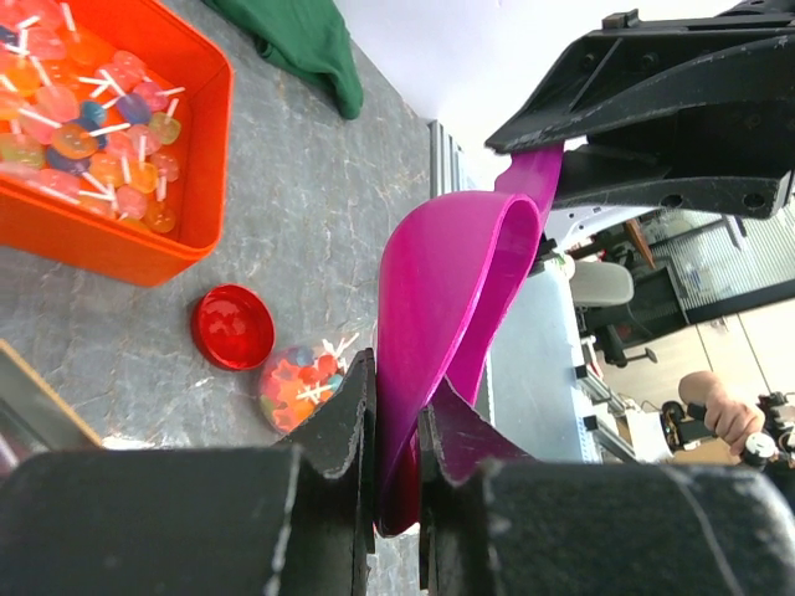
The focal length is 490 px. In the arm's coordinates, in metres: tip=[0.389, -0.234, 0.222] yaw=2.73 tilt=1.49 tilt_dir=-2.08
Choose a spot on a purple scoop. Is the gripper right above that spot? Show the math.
Purple scoop: pixel (456, 261)
Spot straight below the gripper: (107, 467)
Error right in the image: about -0.021 m (measured in the arm's xy plane; from this camera angle, the point appears right of the landing spot)
Error up in the image: about 0.007 m
Image right, in the arm's axes = (cos(yaw), sin(yaw)) = (cos(2.73), sin(2.73)) = (-0.916, 0.400)
Image up, in the arm's axes = (-sin(yaw), cos(yaw)) = (-0.400, -0.916)
Move = error right * image right + error up * image up = -0.021 * (-0.916, 0.400) + 0.007 * (-0.400, -0.916) = (0.016, -0.015) m
New position = tip + move = (0.389, -0.234) + (0.016, -0.015) = (0.405, -0.249) m
Length of the move = sqrt(0.016^2 + (-0.015)^2) = 0.022 m
Lined up (within 0.02 m)? 0.022 >= 0.02, so no
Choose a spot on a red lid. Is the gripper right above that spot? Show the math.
Red lid: pixel (230, 322)
Spot straight below the gripper: (107, 467)
Error right in the image: about 0.053 m
Error up in the image: about 0.116 m
Image right, in the arm's axes = (cos(yaw), sin(yaw)) = (cos(2.73), sin(2.73)) = (-0.916, 0.400)
Image up, in the arm's axes = (-sin(yaw), cos(yaw)) = (-0.400, -0.916)
Move = error right * image right + error up * image up = 0.053 * (-0.916, 0.400) + 0.116 * (-0.400, -0.916) = (-0.095, -0.085) m
New position = tip + move = (0.389, -0.234) + (-0.095, -0.085) = (0.294, -0.319) m
Length of the move = sqrt((-0.095)^2 + (-0.085)^2) = 0.127 m
Lined up (within 0.02 m)? 0.127 >= 0.02, so no
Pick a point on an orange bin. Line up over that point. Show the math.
Orange bin: pixel (45, 226)
Spot straight below the gripper: (107, 467)
Error right in the image: about -0.078 m
Error up in the image: about 0.103 m
Image right, in the arm's axes = (cos(yaw), sin(yaw)) = (cos(2.73), sin(2.73)) = (-0.916, 0.400)
Image up, in the arm's axes = (-sin(yaw), cos(yaw)) = (-0.400, -0.916)
Move = error right * image right + error up * image up = -0.078 * (-0.916, 0.400) + 0.103 * (-0.400, -0.916) = (0.030, -0.126) m
New position = tip + move = (0.389, -0.234) + (0.030, -0.126) = (0.419, -0.360) m
Length of the move = sqrt(0.030^2 + (-0.126)^2) = 0.130 m
Lined up to begin with (within 0.02 m)? 0.130 >= 0.02, so no
